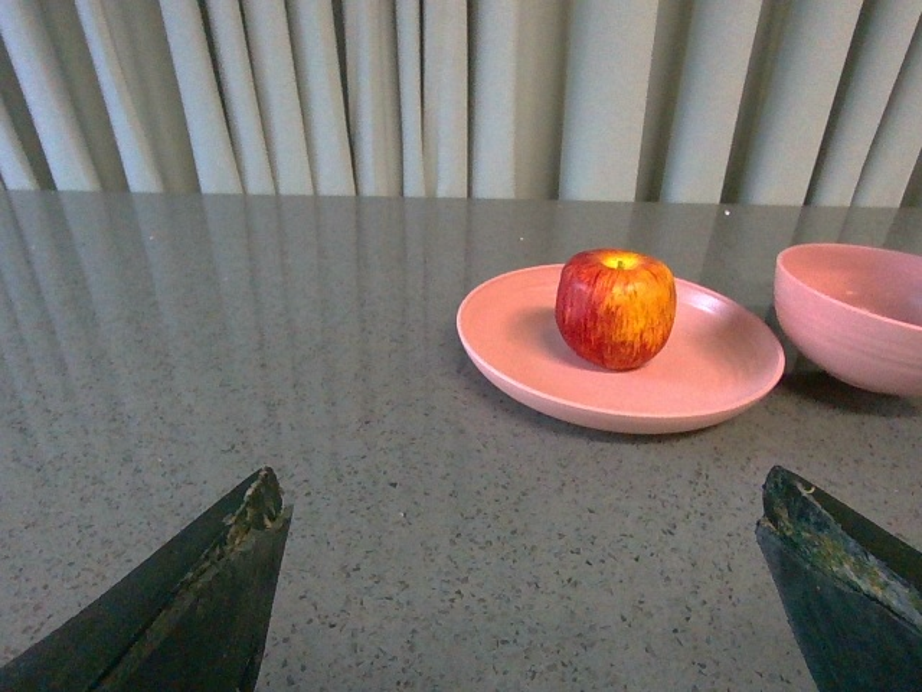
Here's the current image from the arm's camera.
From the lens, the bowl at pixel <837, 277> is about 38.8 centimetres away.
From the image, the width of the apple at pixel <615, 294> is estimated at 6.8 centimetres.
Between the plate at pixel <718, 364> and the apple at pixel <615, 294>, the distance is 9.0 centimetres.
